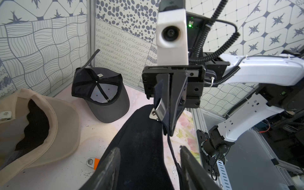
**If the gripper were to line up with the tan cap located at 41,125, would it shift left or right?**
Left!

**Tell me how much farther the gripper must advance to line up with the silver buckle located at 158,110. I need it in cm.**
Roughly 3.2 cm.

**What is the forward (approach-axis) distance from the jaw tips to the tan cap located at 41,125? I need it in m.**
0.199 m.

